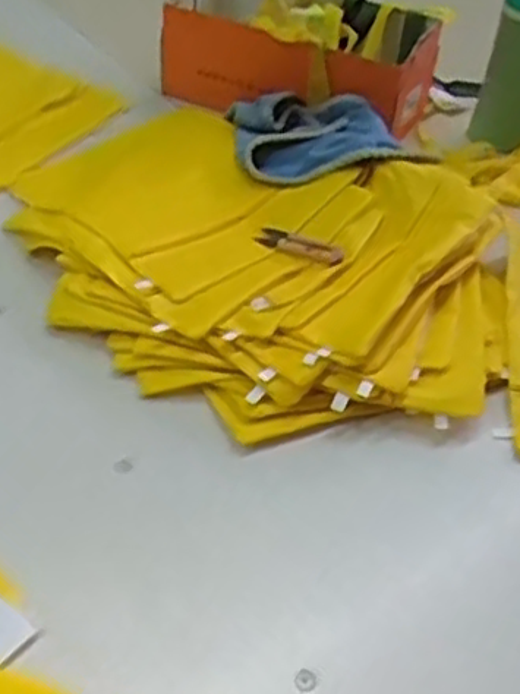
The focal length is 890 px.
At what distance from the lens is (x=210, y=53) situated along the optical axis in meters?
1.049

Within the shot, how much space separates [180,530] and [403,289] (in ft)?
1.002

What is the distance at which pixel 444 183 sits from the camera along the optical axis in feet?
2.931

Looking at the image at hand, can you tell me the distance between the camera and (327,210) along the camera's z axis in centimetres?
87.0

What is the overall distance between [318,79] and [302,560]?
0.578 m

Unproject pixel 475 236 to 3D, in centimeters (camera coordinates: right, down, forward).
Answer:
(20.9, -10.7, 88.1)

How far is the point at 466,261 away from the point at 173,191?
12.31 inches

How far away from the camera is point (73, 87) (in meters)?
1.070

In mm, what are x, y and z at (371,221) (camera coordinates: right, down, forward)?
(106, -119, 861)

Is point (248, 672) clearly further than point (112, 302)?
No

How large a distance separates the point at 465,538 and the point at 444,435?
3.68 inches

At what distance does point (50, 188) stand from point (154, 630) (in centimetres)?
53.8

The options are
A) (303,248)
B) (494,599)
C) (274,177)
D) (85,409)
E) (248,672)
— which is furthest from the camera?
(274,177)

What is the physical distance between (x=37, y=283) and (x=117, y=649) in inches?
15.05

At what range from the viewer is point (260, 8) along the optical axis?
1.089m

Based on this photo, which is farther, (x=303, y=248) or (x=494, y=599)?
(x=303, y=248)

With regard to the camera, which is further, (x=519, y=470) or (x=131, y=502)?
(x=519, y=470)

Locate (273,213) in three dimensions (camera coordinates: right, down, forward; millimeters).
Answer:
(13, -134, 900)

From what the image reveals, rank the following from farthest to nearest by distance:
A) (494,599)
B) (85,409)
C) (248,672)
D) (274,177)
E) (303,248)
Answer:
(274,177) → (303,248) → (85,409) → (494,599) → (248,672)

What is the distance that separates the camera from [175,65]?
109.3 cm

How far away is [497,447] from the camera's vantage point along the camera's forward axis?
74.8 cm

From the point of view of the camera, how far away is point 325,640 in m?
0.603

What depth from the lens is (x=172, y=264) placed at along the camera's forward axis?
2.760 feet
